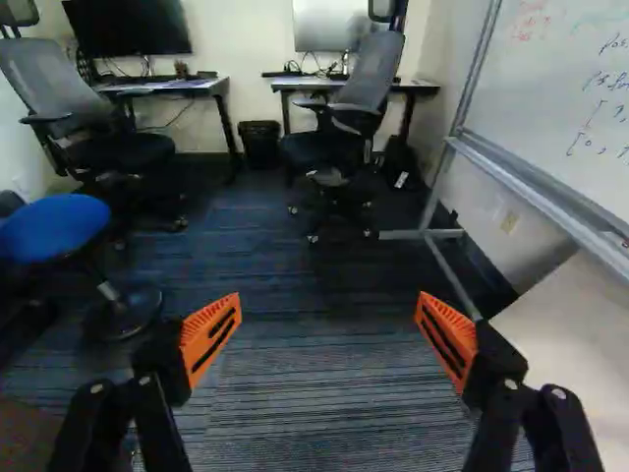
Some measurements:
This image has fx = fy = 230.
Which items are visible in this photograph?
The photograph shows office chairs, desks, monitors, a bin, a blue stool, a whiteboard, and a gripper with orange fingertips.
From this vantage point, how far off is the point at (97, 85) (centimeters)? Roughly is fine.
169 cm
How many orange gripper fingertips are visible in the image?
There are two orange gripper fingertips visible.
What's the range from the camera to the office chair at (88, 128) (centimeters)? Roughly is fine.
142 cm
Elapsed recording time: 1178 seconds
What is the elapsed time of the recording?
The elapsed recording time is 1178 seconds.
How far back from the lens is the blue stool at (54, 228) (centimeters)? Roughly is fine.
72 cm
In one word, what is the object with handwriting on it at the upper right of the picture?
Whiteboard
